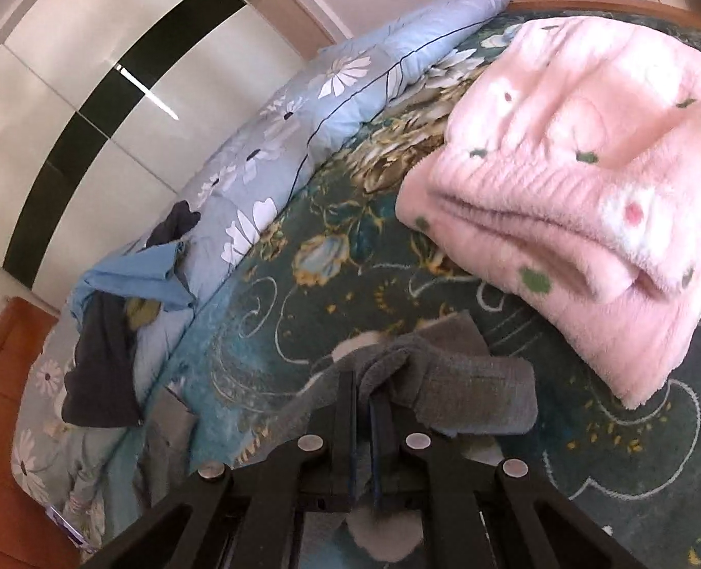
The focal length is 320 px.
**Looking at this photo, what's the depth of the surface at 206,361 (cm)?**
38.1cm

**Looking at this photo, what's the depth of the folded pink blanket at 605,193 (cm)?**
8.6cm

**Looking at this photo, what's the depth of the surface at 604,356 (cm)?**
9.8cm

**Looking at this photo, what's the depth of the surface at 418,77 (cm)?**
43.1cm

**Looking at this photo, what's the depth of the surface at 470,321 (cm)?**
18.2cm

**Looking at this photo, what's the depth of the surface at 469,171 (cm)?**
14.7cm

